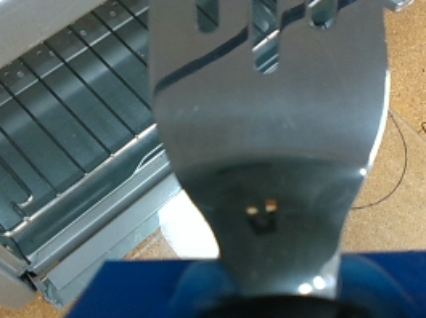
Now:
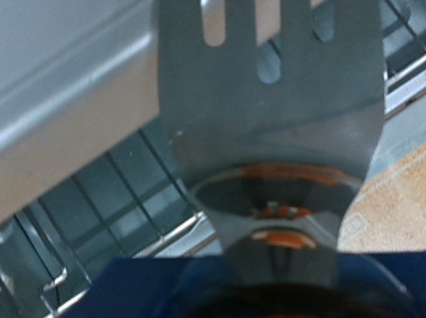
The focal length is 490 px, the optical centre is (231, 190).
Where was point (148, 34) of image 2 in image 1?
out of view
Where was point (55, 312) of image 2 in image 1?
[27, 222]
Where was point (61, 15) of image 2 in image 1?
out of view
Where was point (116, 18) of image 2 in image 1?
out of view
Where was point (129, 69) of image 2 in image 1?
out of view
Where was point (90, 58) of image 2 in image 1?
out of view
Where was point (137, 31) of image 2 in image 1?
out of view
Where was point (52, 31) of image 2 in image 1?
out of view
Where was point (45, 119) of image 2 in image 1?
out of view
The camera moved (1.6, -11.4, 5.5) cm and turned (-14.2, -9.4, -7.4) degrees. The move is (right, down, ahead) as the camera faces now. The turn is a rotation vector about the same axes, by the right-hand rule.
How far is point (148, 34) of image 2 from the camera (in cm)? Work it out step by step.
Match in image 1: out of view, so can't triangulate
Depth ≈ 11.2 cm
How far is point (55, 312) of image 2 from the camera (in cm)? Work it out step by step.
Match in image 1: (27, 222)
Lens distortion: small
Without the rotation = (27, 222) rotated by (14.2, 9.4, 7.4) degrees = (119, 80)
Disparity in y = 80 − 312 = -232 px
Pixels from centre = 80 − 190 = -110 px
Depth = (focal length × move down − pixels from centre × move ahead) / disparity = (490 × (-11.4) − (-110) × 5.5) / (-232) = (-5586 − (-605)) / (-232) = -4981 / (-232) = 21.5 cm
